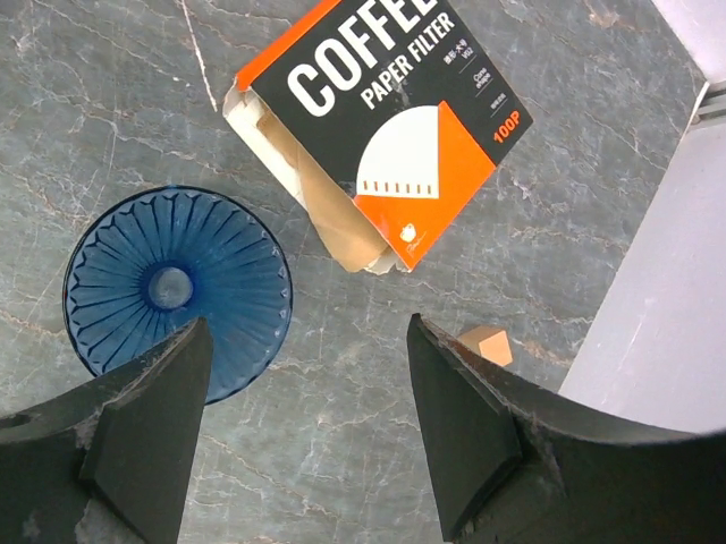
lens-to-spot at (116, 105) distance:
0.255 m
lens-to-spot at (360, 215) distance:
0.299 m
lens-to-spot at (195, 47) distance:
0.274 m
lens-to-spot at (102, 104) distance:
0.252 m
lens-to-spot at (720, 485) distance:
0.043 m
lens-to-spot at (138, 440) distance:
0.084 m
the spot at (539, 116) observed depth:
0.400 m
